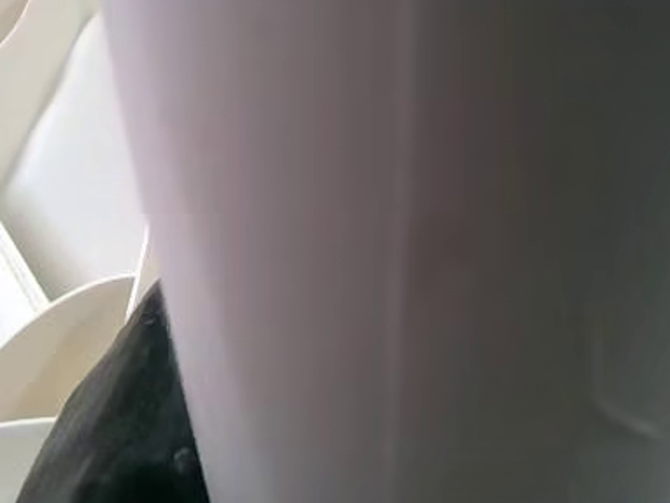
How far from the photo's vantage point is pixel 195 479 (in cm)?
6.2

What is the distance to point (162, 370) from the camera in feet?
0.22

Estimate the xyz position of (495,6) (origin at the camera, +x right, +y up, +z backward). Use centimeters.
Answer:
(1.0, 1.6, -4.5)

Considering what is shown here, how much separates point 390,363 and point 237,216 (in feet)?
0.06

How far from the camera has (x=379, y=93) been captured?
49mm

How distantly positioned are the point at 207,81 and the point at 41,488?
37mm

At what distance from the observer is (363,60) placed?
0.05 m

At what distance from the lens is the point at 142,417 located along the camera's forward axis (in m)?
0.06

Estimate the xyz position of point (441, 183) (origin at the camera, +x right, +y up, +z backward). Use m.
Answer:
(0.008, 0.005, -0.051)

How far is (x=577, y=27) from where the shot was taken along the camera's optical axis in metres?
0.04

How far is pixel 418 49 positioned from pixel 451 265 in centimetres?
1.6

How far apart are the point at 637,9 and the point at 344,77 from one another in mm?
20

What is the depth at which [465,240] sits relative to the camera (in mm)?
53

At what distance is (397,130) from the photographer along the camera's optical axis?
0.05 meters

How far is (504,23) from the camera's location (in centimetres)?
4.5

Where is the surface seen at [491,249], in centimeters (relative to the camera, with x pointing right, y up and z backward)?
(1.2, 0.0, -5.3)

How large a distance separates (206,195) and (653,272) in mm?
36
